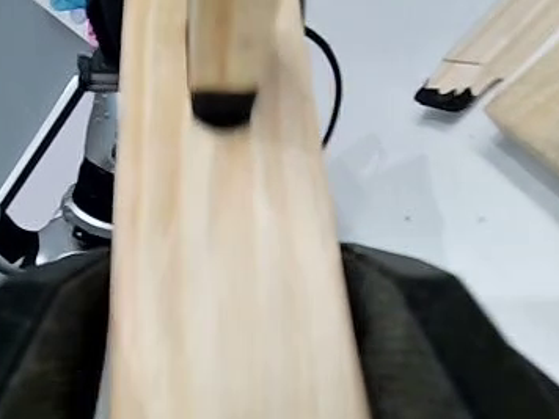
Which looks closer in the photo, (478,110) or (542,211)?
(542,211)

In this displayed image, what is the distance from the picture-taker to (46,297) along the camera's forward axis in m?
0.064

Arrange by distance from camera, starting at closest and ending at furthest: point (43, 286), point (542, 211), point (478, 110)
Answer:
point (43, 286) → point (542, 211) → point (478, 110)

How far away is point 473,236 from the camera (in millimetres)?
235

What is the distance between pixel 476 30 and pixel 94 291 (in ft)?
1.001

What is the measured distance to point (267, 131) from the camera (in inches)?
3.50

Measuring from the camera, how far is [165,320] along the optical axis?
0.074 metres

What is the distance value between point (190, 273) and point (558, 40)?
267 mm

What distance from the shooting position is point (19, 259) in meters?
0.364

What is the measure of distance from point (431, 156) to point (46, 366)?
0.265m

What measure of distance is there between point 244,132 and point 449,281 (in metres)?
0.042

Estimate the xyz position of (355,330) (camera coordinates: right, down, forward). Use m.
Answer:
(0.012, 0.020, 0.080)

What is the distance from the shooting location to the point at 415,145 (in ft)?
1.012

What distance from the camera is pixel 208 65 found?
76 millimetres

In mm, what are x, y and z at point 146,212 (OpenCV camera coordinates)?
(-23, 0, 81)

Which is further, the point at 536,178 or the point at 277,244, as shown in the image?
the point at 536,178

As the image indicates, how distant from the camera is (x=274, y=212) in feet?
0.272

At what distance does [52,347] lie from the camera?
2.39 inches

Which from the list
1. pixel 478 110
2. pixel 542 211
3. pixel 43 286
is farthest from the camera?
pixel 478 110

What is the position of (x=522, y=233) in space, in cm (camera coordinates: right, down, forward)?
(10.0, 1.1, 21.7)

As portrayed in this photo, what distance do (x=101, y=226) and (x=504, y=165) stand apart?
257 millimetres

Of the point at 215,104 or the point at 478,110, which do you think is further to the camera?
the point at 478,110
